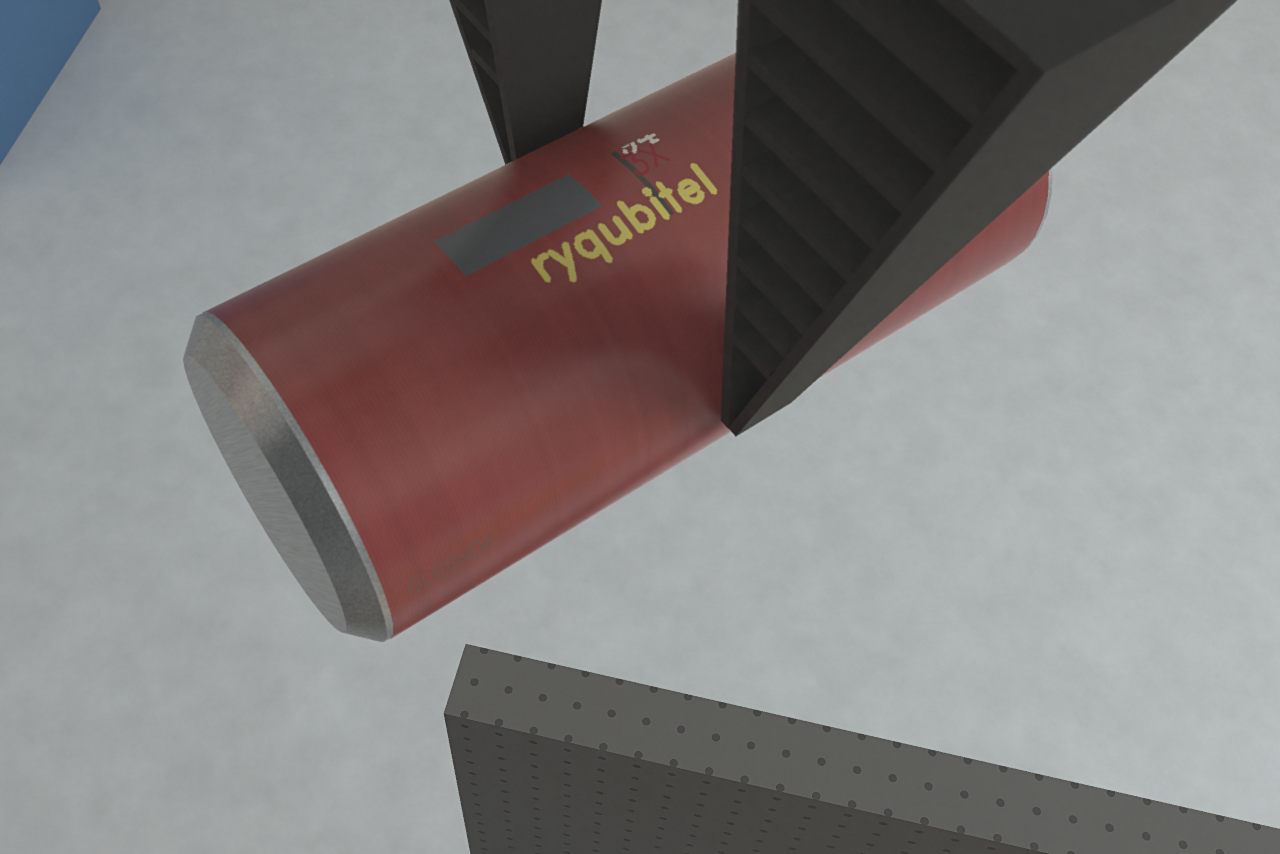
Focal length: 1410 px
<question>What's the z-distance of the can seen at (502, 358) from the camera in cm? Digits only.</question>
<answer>19</answer>
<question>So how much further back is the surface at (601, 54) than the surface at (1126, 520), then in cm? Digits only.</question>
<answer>40</answer>
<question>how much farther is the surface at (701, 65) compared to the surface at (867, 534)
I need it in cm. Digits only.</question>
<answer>43</answer>
